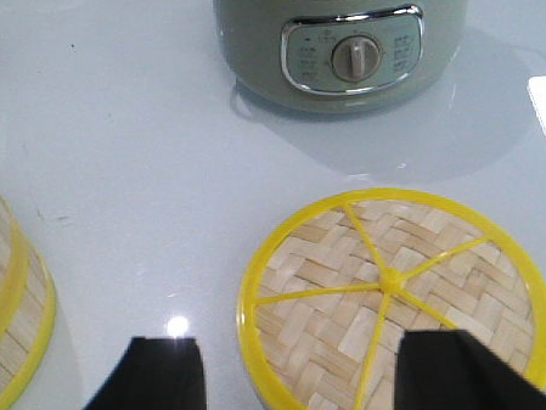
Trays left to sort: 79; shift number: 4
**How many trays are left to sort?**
There are 79 trays left to sort.

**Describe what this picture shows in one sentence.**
A round woven disc with yellow edging and spokes lies on a pale, shiny surface near a grey-green appliance with a control knob, with part of another woven item at the left and dark gripper tips at the bottom.

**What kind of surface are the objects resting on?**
They are resting on a smooth, glossy, pale grey or white surface.

**i need the depth for the flat woven steamer lid near column 398, row 320
Measure in m.**
0.396 m

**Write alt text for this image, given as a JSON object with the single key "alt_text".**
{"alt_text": "Round woven disc with yellow trim on a pale glossy surface, below a grey-green appliance with a dial"}

